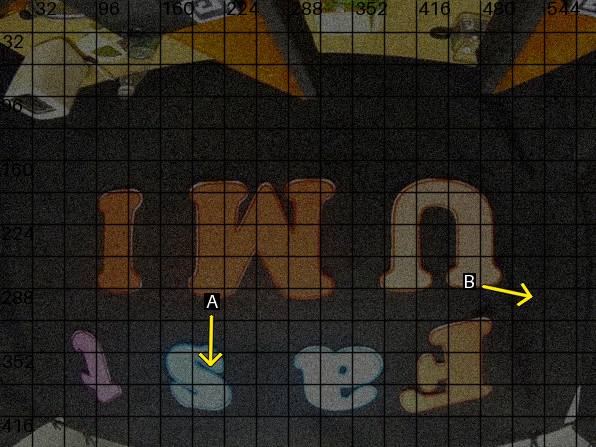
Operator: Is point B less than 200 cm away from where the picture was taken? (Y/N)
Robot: Y
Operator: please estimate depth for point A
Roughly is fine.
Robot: roughly 84 cm
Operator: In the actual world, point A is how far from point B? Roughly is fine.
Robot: roughly 94 cm
